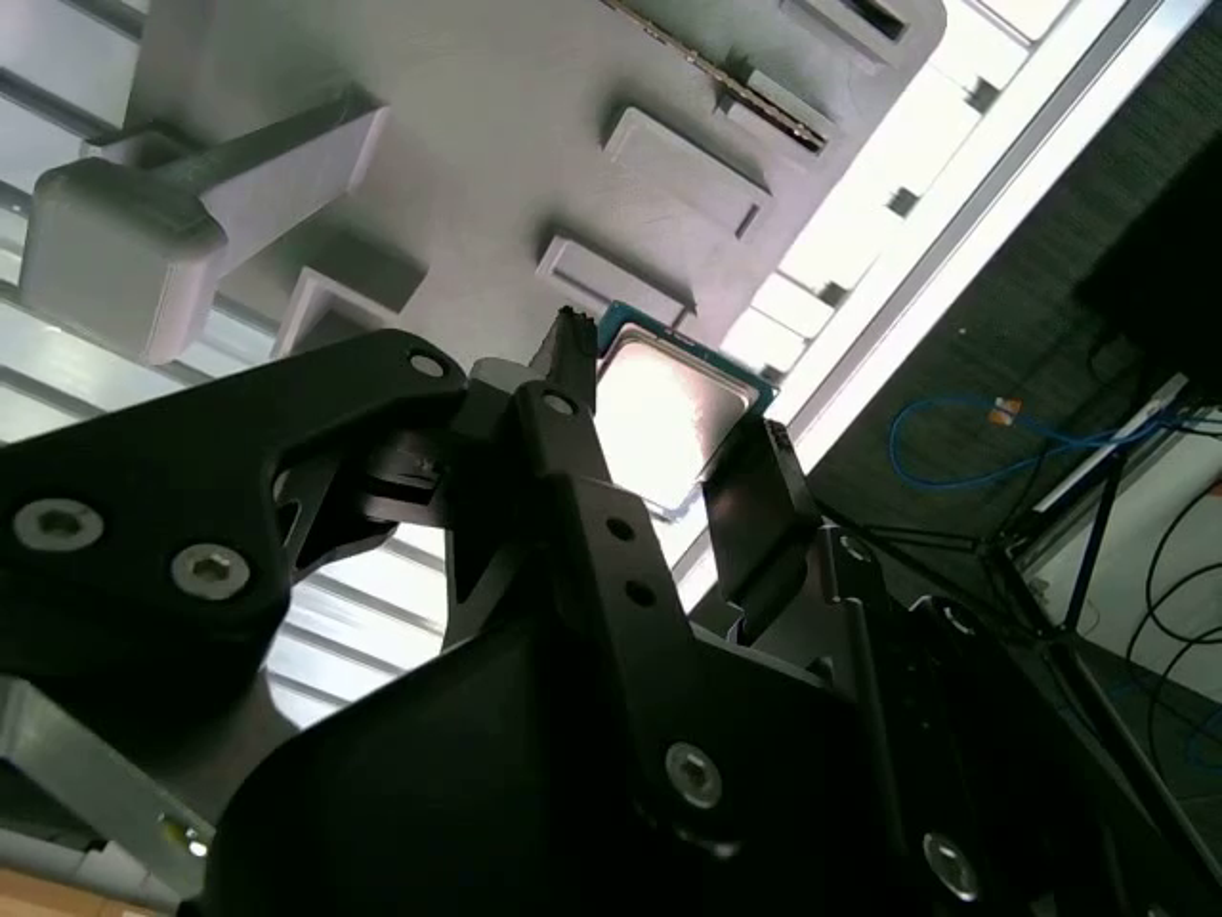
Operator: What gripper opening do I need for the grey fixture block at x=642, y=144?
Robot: 0.7 inches
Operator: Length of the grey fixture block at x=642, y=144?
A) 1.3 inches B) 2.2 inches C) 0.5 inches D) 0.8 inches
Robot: B)
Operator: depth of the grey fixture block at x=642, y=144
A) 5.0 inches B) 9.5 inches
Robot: B)
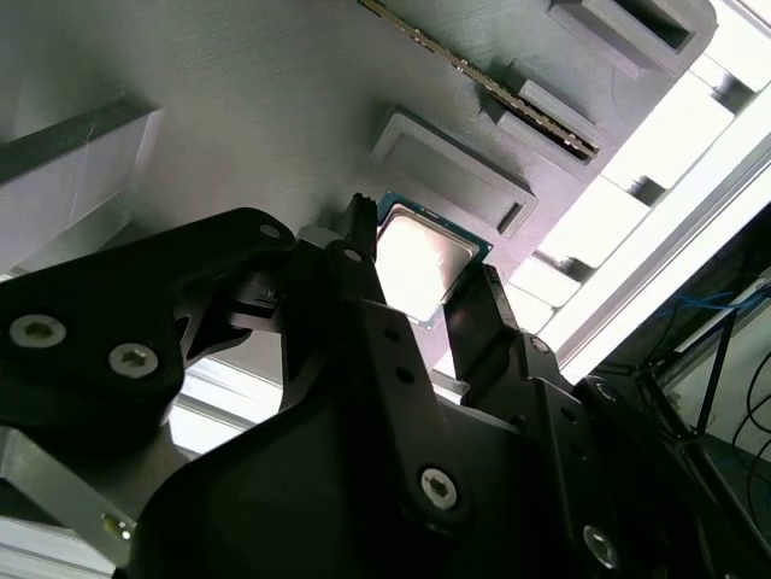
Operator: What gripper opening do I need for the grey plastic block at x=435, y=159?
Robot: 0.7 inches
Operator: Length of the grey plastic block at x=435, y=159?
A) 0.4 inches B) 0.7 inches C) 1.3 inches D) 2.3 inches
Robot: D)
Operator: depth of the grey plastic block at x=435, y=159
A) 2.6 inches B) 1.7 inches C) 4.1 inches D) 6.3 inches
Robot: D)
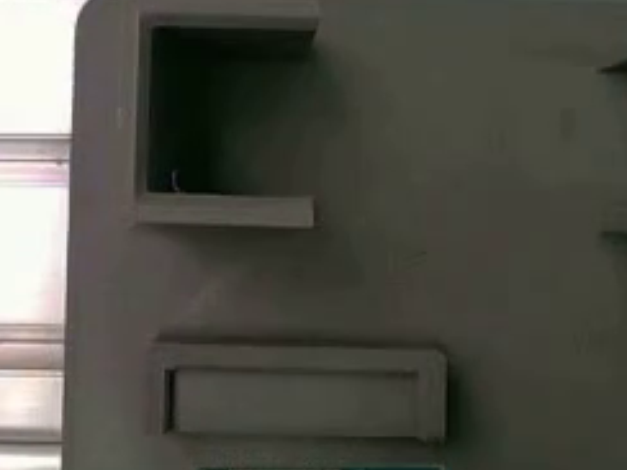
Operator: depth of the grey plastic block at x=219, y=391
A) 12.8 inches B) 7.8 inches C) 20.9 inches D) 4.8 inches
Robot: B)
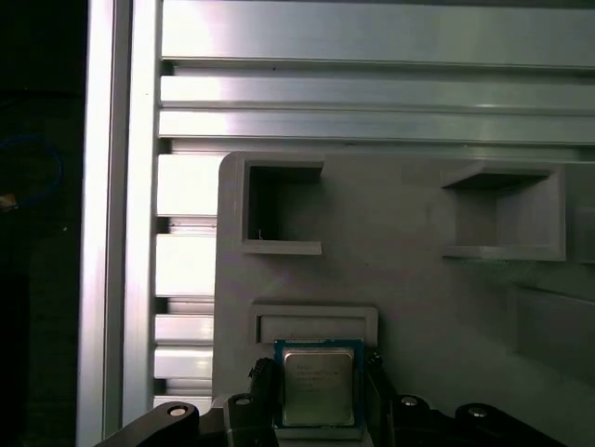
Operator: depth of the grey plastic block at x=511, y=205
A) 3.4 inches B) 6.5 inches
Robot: B)
